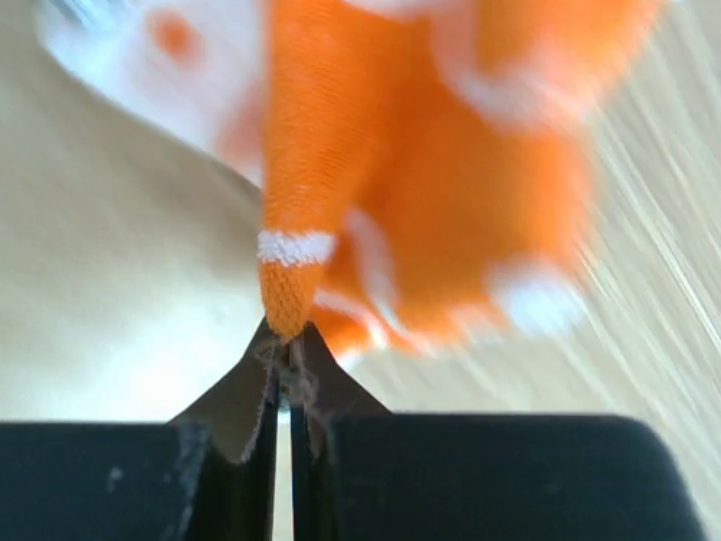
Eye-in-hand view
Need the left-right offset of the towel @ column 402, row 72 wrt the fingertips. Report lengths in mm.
right by 34 mm
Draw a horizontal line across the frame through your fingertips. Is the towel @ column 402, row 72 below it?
no
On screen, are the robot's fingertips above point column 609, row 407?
yes
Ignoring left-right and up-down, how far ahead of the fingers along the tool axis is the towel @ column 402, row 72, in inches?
about 2.7 in
